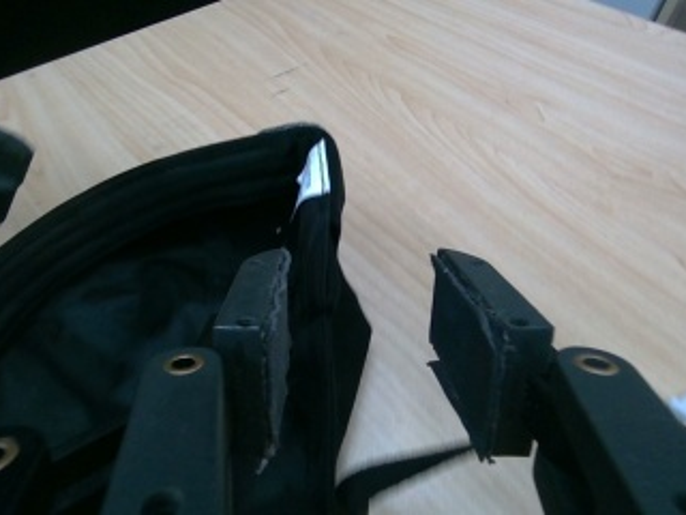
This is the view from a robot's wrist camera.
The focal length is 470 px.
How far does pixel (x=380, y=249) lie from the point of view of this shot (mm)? 247 mm
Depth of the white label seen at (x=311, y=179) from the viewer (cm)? 16.1 cm
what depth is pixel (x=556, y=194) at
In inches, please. 10.8 in
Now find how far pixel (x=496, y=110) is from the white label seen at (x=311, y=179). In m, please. 0.213 m
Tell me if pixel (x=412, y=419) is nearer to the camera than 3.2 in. No
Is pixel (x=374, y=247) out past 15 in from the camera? No
